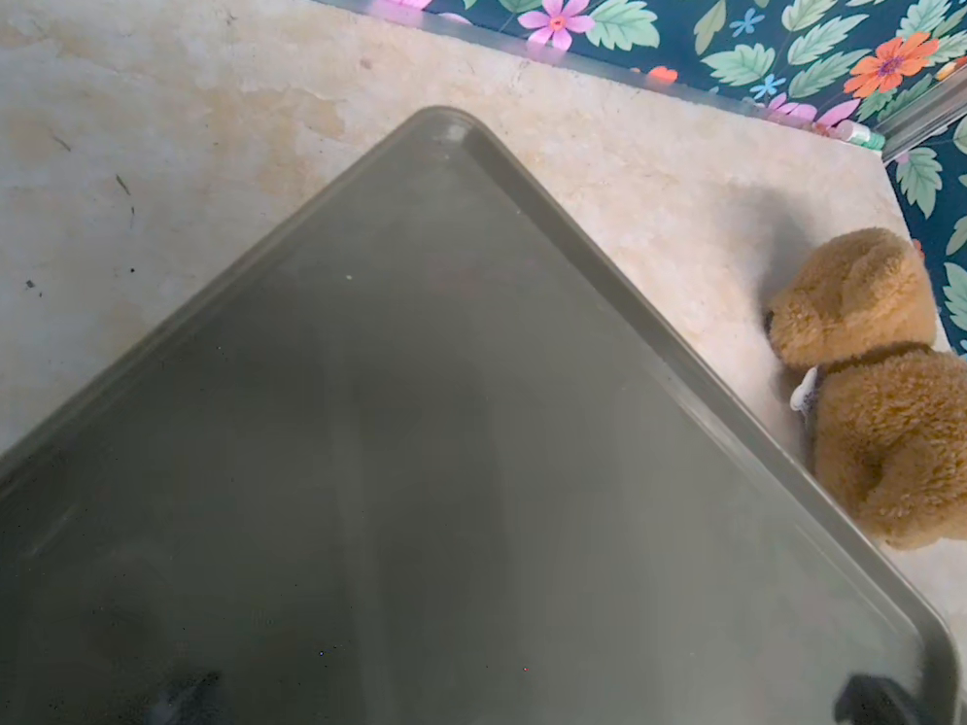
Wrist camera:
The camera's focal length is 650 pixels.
(1) So is the brown plush dog @ 930,449 left of the fingers, or right of them?
Solution: It's right for the brown plush dog @ 930,449.
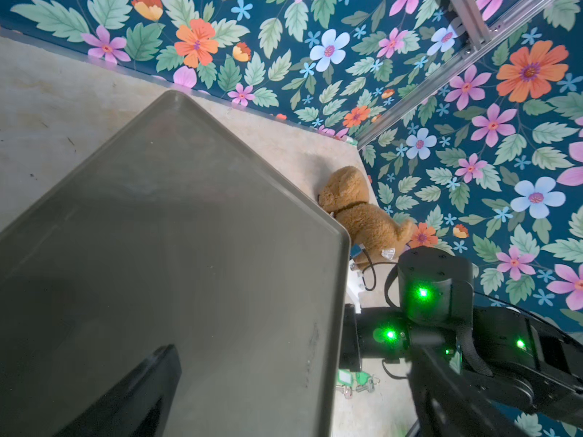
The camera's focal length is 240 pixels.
(2) So is the brown plush dog @ 372,228 left of the fingers, or right of them?
Solution: It's right for the brown plush dog @ 372,228.
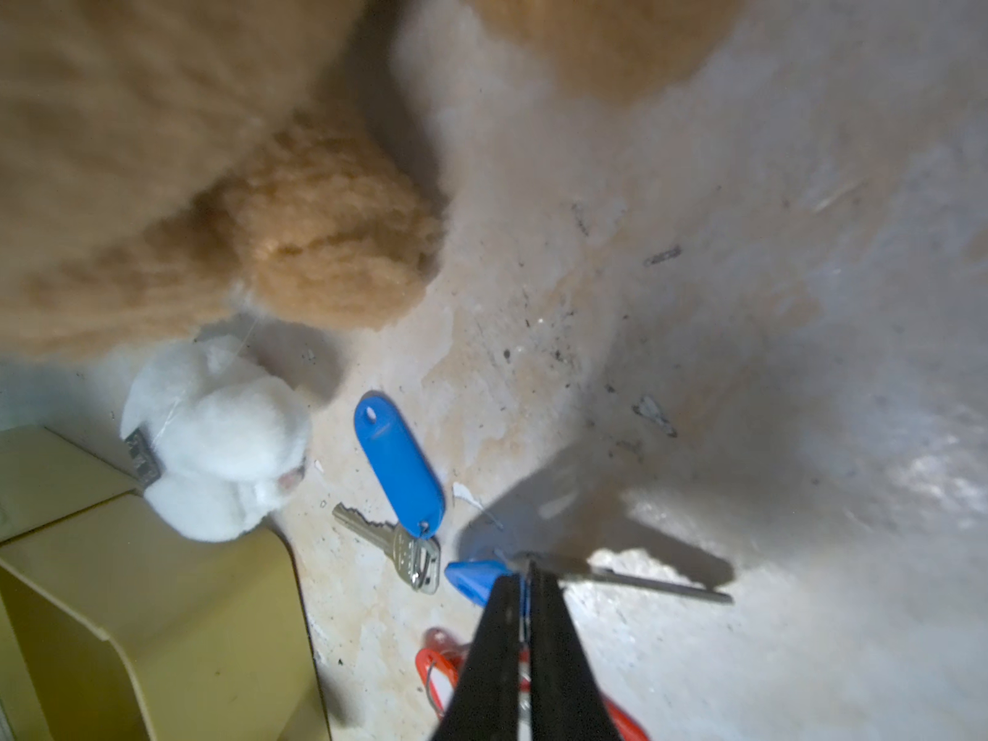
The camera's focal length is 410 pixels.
(3) So is the white plush @ 219,415 left of the fingers, or right of them?
Solution: It's left for the white plush @ 219,415.
